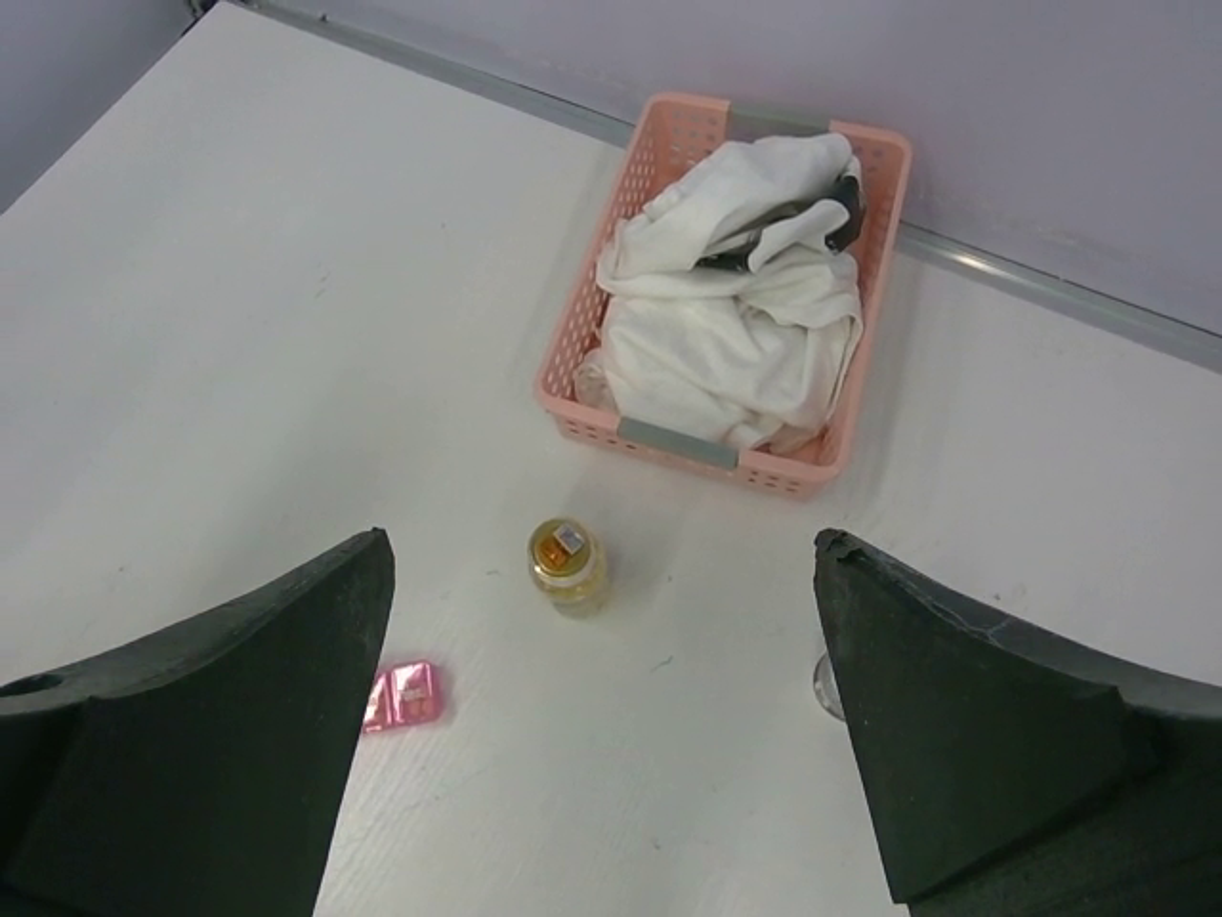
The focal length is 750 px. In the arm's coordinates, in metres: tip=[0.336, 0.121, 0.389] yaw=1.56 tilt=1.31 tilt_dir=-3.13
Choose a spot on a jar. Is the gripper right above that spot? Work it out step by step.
Jar: pixel (566, 554)
Where the gripper would land: (638, 716)
Gap right in the image ≈ -0.040 m
Gap up in the image ≈ 0.083 m
Image right, in the arm's axes = (cos(yaw), sin(yaw)) = (cos(1.56), sin(1.56)) = (0.011, 1.000)
Image up, in the arm's axes = (-sin(yaw), cos(yaw)) = (-1.000, 0.011)
Move = gap right × image right + gap up × image up = -0.040 × (0.011, 1.000) + 0.083 × (-1.000, 0.011) = (-0.083, -0.039) m
Target = tip + move = (0.336, 0.121) + (-0.083, -0.039) = (0.253, 0.082) m
Distance to move = √((-0.083)² + (-0.039)²) = 0.092 m
Lined up (within 0.02 m)? 0.092 ≥ 0.02, so no
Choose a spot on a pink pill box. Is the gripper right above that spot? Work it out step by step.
Pink pill box: pixel (405, 698)
Where the gripper would land: (638, 716)
Gap right in the image ≈ -0.151 m
Gap up in the image ≈ 0.009 m
Image right, in the arm's axes = (cos(yaw), sin(yaw)) = (cos(1.56), sin(1.56)) = (0.011, 1.000)
Image up, in the arm's axes = (-sin(yaw), cos(yaw)) = (-1.000, 0.011)
Move = gap right × image right + gap up × image up = -0.151 × (0.011, 1.000) + 0.009 × (-1.000, 0.011) = (-0.011, -0.151) m
Target = tip + move = (0.336, 0.121) + (-0.011, -0.151) = (0.325, -0.030) m
Distance to move = √((-0.011)² + (-0.151)²) = 0.151 m
Lined up (within 0.02 m)? 0.151 ≥ 0.02, so no
